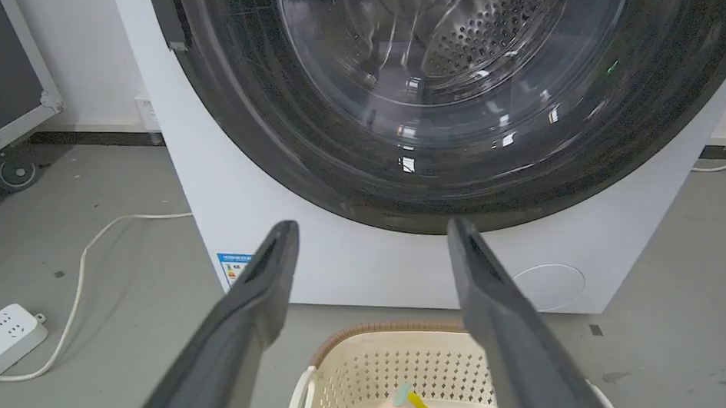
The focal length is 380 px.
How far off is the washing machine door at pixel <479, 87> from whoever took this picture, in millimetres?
408 millimeters.
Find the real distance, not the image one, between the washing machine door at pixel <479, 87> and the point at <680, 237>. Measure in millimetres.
662 millimeters.
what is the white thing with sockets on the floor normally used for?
it's used to plug several electrical devices into one outlet.
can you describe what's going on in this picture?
a white front-loading machine with a big round dark-rimmed door stands on a gray floor, with a cream perforated basket in front of it. two gray gripper fingers reach in from the bottom, and a white power strip with a cord lies on the left.
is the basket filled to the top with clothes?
no, it looks mostly empty in the part that's visible.
